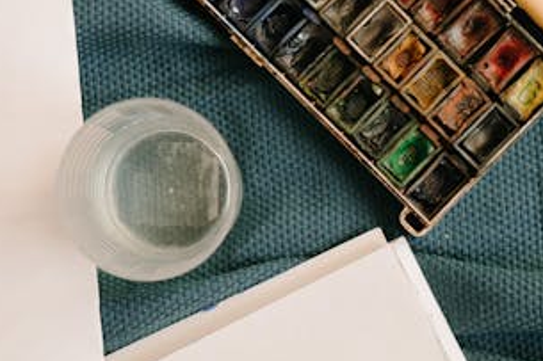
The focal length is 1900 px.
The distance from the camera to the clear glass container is 84.0 cm.
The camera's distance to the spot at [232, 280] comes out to 87.1 cm.
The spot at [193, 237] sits 84.0 cm from the camera.
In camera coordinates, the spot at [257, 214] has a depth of 88.2 cm.
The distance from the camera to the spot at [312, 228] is 88.2 cm.
